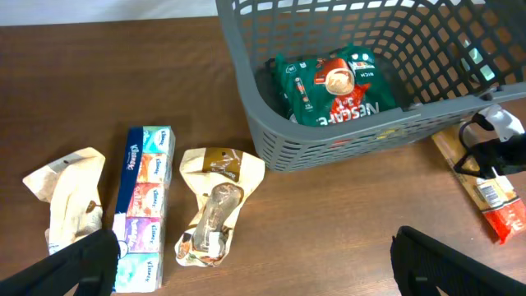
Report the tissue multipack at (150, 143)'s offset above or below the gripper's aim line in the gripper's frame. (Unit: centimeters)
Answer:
down 12.4
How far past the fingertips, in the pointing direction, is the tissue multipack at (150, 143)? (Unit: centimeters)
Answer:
34.8
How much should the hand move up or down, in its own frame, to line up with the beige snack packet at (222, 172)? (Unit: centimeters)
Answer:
down 17.1
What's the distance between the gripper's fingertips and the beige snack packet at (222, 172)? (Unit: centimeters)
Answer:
37.9
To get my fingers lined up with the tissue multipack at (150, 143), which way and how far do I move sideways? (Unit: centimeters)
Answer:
left 19.6
